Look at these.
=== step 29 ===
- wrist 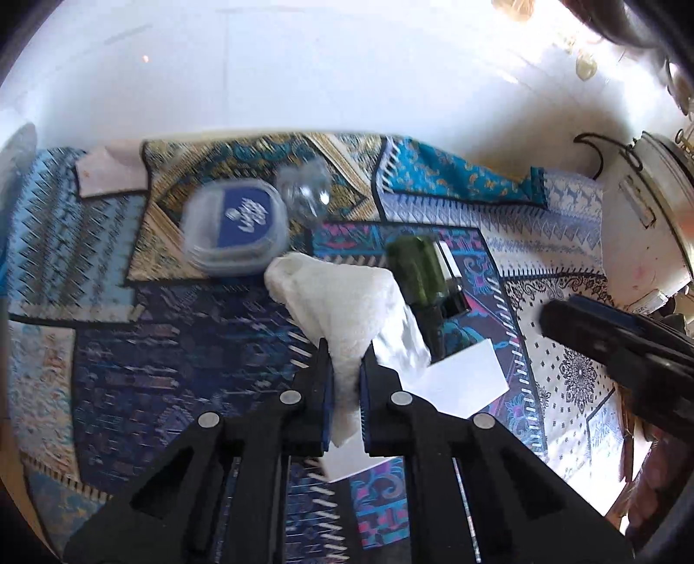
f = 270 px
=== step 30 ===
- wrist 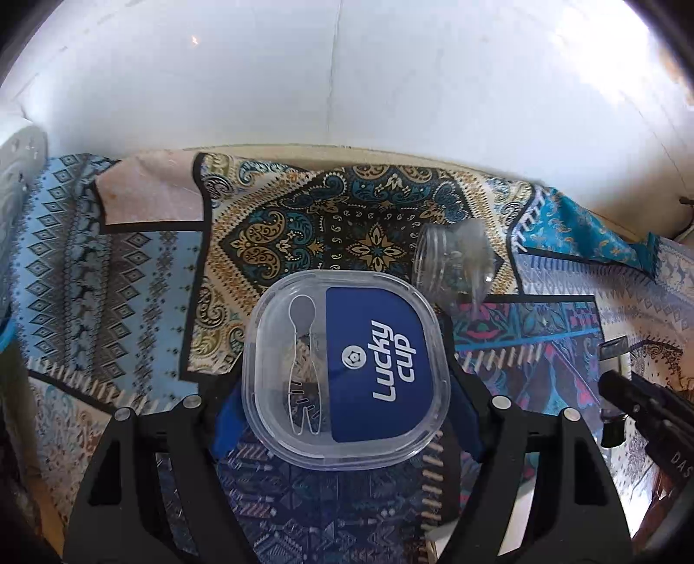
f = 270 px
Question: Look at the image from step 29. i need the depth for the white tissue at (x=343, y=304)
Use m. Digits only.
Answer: 0.108

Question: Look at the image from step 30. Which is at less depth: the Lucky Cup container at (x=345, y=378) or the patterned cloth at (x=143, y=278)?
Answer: Lucky Cup container

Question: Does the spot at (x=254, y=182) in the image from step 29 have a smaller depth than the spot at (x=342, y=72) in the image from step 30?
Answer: no

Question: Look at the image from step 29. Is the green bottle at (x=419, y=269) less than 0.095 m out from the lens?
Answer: no

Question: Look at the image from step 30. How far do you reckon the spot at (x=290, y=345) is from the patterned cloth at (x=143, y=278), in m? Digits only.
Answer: 0.142

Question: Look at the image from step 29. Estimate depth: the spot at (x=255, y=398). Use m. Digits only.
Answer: 0.153

